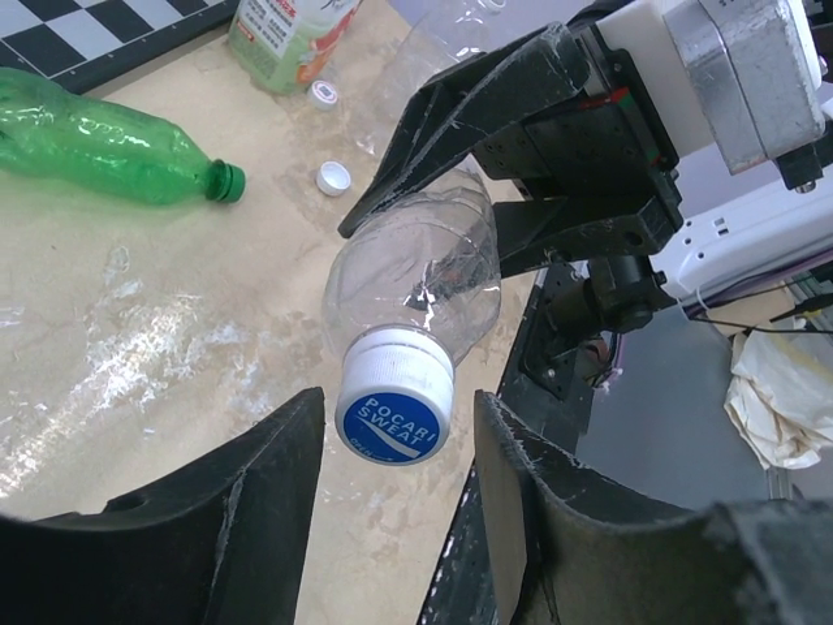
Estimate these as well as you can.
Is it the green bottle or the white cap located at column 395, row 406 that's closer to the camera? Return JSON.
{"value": "white cap"}
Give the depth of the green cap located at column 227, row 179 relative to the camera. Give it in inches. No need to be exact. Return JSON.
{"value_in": 15}
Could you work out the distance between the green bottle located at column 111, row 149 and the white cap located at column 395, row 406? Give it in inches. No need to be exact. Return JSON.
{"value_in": 12}
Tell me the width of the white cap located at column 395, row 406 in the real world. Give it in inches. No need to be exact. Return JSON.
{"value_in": 1}
